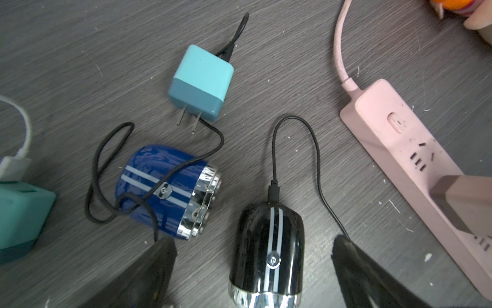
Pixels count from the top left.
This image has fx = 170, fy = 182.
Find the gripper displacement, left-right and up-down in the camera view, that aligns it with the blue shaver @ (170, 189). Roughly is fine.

The planar move that aligns the end effector with the blue shaver @ (170, 189) is 54 millimetres to the left and 12 millimetres up.

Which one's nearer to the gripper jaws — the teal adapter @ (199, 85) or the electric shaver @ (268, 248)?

Of the teal adapter @ (199, 85) and the electric shaver @ (268, 248), the one the claw is nearest to is the electric shaver.

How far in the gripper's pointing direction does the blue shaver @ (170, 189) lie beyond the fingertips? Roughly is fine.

Moving straight along its axis, the tool tip reaches the level of the blue shaver @ (170, 189) after 31 millimetres.

